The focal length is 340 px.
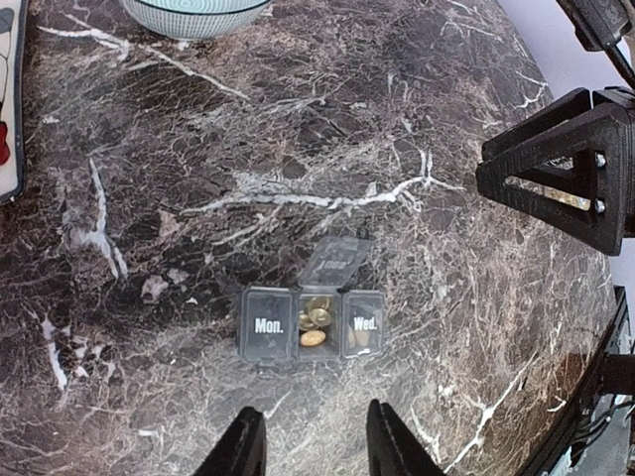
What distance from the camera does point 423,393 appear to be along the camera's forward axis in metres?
0.227

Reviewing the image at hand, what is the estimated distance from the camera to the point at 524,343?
11.25 inches

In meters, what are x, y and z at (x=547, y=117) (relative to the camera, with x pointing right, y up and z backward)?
(0.136, 0.070, -0.153)

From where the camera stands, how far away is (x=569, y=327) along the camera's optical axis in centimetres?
33.3

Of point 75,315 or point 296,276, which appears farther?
point 296,276

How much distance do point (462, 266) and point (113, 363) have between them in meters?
0.259

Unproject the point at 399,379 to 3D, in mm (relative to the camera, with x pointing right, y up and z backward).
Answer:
(64, -98, -220)

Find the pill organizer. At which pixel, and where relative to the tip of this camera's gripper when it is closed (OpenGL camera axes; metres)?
(311, 325), offset (-0.001, 0.004, -0.101)

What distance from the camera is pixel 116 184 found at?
0.554ft

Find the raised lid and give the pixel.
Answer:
(335, 260)

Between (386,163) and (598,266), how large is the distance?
44.0 centimetres

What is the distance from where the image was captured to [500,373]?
26.5 cm

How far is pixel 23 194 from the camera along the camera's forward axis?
14.4 centimetres

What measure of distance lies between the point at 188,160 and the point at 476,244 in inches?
9.39

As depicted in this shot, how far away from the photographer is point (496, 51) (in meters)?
0.366

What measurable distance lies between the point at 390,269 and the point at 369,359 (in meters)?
0.063

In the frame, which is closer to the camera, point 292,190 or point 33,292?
point 33,292

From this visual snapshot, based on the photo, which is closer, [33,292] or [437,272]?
[33,292]

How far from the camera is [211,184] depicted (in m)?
0.191
